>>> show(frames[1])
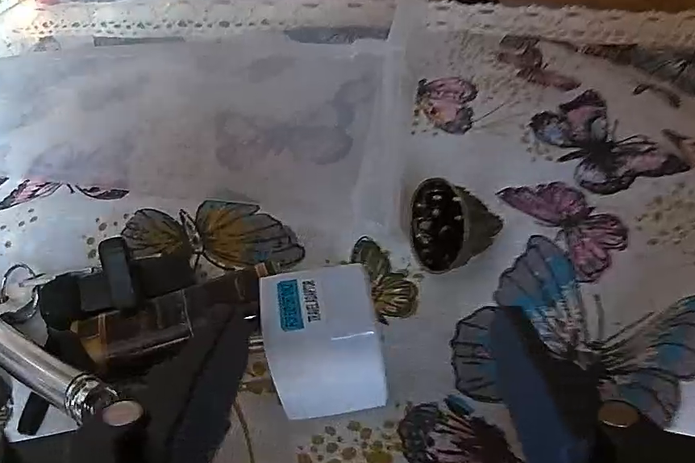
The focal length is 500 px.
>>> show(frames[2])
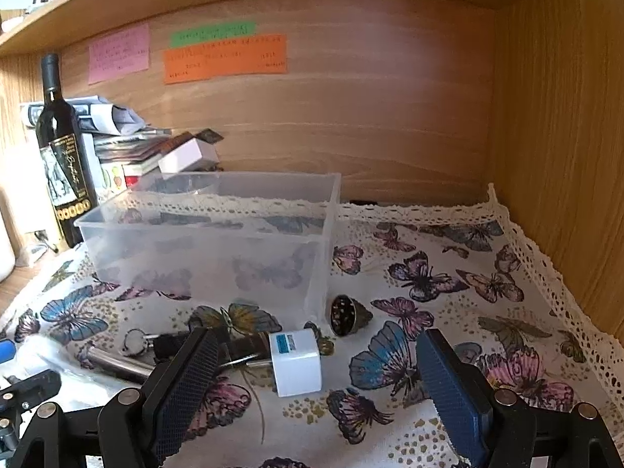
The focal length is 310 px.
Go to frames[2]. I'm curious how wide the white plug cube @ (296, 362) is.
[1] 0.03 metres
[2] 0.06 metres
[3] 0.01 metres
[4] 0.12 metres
[1] 0.03 metres
